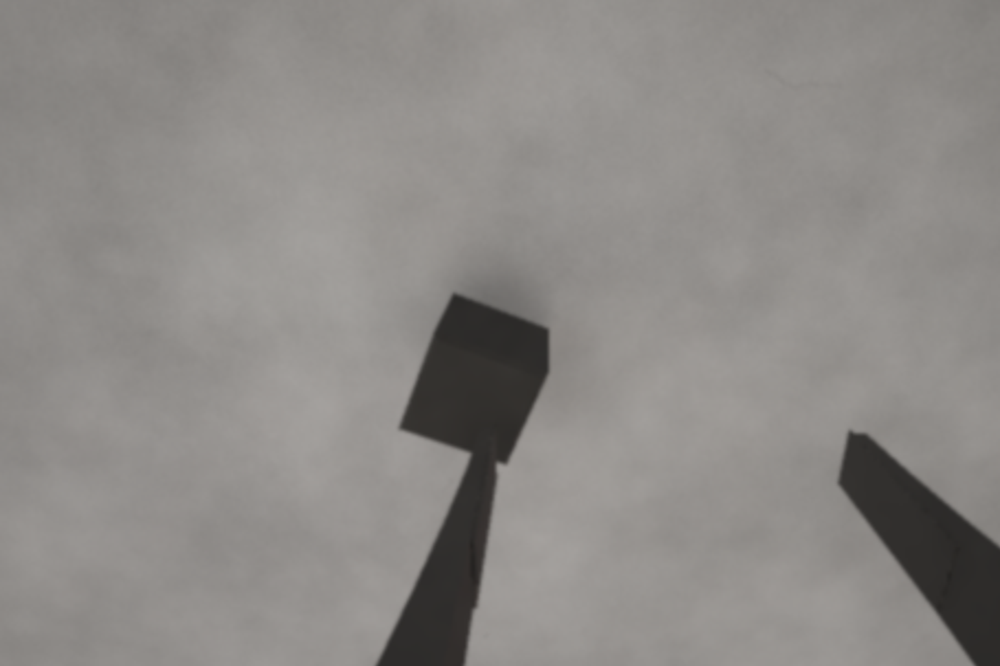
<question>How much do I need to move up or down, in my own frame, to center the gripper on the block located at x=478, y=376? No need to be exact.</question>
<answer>2 centimetres up</answer>
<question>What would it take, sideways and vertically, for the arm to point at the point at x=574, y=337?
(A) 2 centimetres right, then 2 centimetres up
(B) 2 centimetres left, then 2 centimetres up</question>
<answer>B</answer>
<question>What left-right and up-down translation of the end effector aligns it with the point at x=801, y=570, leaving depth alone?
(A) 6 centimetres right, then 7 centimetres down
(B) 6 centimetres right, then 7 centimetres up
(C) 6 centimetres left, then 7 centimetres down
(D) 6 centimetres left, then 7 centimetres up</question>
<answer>A</answer>
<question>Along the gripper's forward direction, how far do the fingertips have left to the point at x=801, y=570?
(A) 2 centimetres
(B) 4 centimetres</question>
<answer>B</answer>
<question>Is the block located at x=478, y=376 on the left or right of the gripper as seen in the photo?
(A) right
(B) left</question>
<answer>B</answer>
